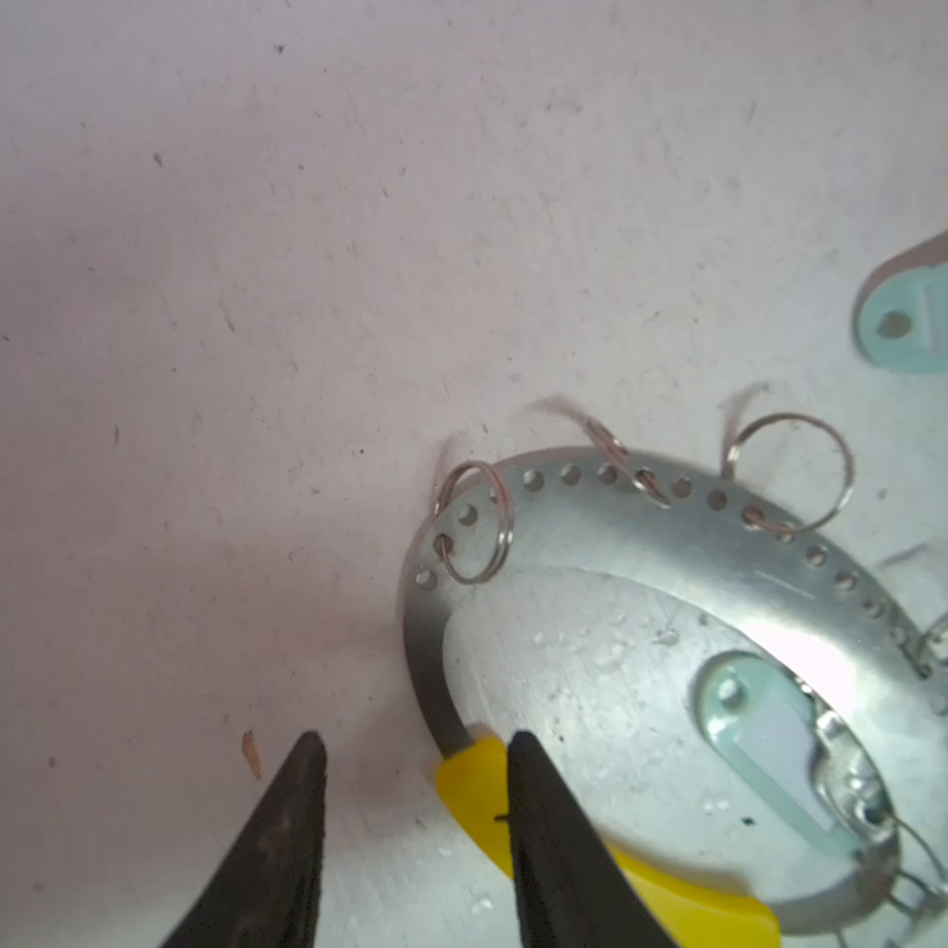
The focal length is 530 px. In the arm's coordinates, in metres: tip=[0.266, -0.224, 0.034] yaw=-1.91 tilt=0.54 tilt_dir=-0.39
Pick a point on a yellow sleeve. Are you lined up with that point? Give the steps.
Yellow sleeve: at (475, 778)
Going straight down, the gripper lands at: (409, 719)
Offset right in the image ≈ 0.014 m
Offset up in the image ≈ -0.010 m
Image right, in the arm's axes = (cos(yaw), sin(yaw)) = (cos(-1.91), sin(-1.91)) = (-0.333, -0.943)
Image up, in the arm's axes = (-sin(yaw), cos(yaw)) = (0.943, -0.333)
Move = offset right * image right + offset up * image up = 0.014 * (-0.333, -0.943) + (-0.010) * (0.943, -0.333) = (-0.014, -0.010) m
Target = tip + move = (0.266, -0.224) + (-0.014, -0.010) = (0.252, -0.234) m
Length of the move = sqrt((-0.014)^2 + (-0.010)^2) = 0.017 m
Lined up (within 0.02 m)? 0.017 < 0.02, so yes
